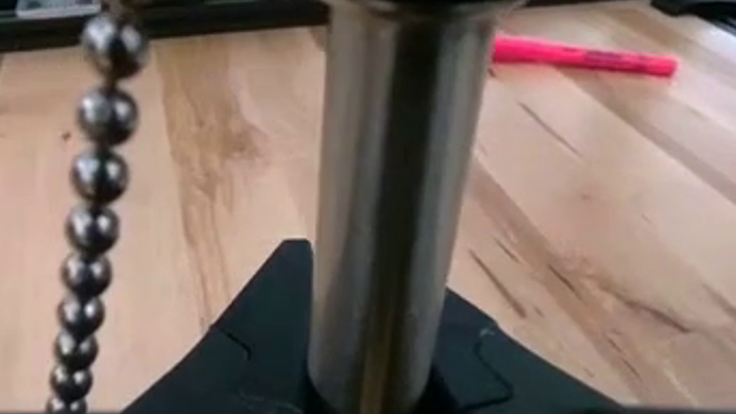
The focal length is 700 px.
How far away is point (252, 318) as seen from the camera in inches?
3.00

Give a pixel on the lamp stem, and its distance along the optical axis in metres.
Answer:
[391,189], 0.059 metres

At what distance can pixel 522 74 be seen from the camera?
1.335 ft

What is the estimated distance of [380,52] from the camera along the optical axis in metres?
0.054

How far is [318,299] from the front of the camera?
0.215ft

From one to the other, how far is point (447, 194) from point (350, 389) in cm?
2.0

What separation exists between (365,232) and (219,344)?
21 millimetres

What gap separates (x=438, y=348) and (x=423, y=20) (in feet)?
0.115

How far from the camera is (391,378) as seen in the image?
0.065 metres

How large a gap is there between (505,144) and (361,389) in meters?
0.293

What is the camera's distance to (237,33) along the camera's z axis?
1.407ft

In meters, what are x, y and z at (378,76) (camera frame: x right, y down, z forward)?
(0.001, -0.010, 0.055)

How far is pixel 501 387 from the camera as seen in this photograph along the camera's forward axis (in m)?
0.066

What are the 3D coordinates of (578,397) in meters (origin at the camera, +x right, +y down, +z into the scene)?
(0.019, 0.017, 0.067)

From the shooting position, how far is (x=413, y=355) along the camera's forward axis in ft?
0.214
